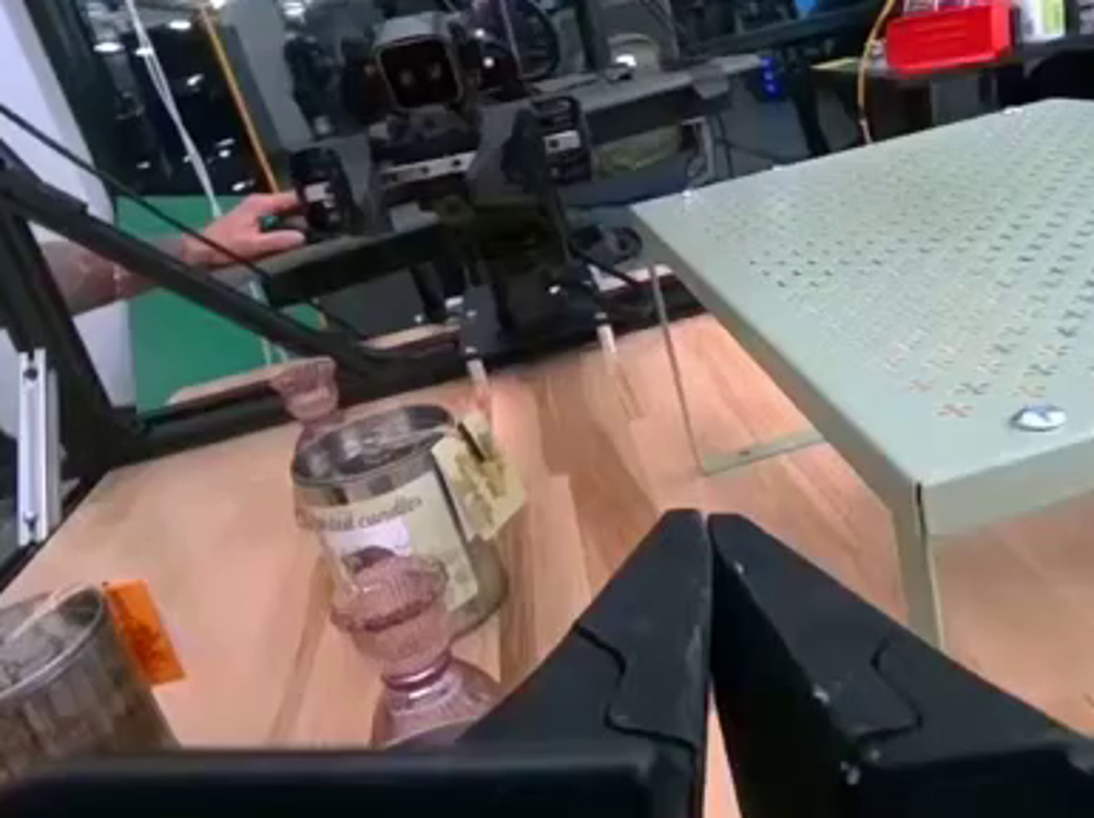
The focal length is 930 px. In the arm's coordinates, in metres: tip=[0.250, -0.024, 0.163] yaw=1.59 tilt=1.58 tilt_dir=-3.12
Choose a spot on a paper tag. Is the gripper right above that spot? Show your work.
Paper tag: at (132, 597)
Where the gripper would land: below the picture
Gap right in the picture ~ -0.231 m
Gap up in the picture ~ 0.213 m
Picture right, in the arm's axes = (cos(yaw), sin(yaw)) = (cos(1.59), sin(1.59)) = (-0.019, 1.000)
Picture up, in the arm's axes = (-sin(yaw), cos(yaw)) = (-1.000, -0.019)
Move = gap right * picture right + gap up * picture up = -0.231 * (-0.019, 1.000) + 0.213 * (-1.000, -0.019) = (-0.209, -0.235) m
New position = tip + move = (0.250, -0.024) + (-0.209, -0.235) = (0.041, -0.259) m
Distance to move = sqrt((-0.209)**2 + (-0.235)**2) = 0.314 m
Lined up (within 0.02 m)? 0.314 >= 0.02, so no
